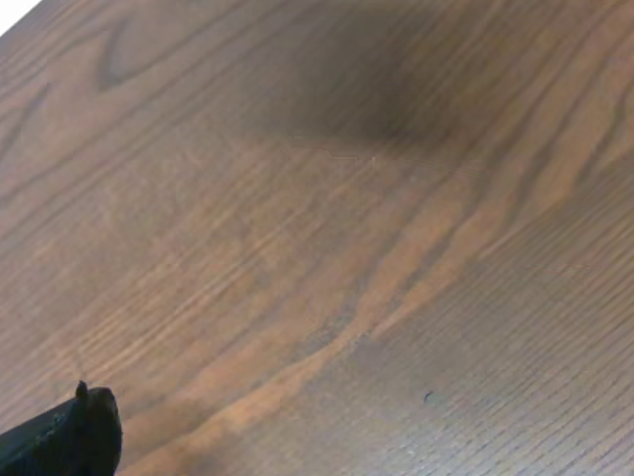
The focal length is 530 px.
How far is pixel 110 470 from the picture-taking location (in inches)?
3.88

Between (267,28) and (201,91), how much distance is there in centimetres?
6.1

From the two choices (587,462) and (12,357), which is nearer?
(587,462)

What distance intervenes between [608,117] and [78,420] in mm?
286

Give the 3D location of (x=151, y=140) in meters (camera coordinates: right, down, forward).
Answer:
(-0.110, -0.066, 0.368)

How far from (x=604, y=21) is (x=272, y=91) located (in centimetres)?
20.3

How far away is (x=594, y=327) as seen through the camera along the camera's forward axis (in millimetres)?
258

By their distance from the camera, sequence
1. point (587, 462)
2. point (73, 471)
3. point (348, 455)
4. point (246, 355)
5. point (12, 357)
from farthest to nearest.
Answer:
1. point (12, 357)
2. point (246, 355)
3. point (348, 455)
4. point (587, 462)
5. point (73, 471)

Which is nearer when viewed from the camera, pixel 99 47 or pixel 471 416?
pixel 471 416

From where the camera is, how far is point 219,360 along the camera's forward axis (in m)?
0.33

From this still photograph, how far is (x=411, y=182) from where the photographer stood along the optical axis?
30.3 cm

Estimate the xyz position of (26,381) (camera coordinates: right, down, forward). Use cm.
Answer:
(-19.1, 9.5, 37.1)

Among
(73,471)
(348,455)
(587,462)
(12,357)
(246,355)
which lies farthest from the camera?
(12,357)

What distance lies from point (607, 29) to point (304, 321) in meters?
0.24

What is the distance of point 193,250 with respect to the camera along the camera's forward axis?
34.4cm

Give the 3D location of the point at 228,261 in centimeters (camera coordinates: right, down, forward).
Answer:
(-5.3, 1.5, 33.5)

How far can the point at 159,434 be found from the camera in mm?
332

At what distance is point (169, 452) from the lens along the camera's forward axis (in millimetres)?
328

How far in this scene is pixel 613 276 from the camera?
25.9cm

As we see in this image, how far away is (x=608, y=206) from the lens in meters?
0.27

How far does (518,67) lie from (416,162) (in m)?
0.08

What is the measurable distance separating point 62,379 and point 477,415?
267 millimetres

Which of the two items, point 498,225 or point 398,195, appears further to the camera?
point 398,195
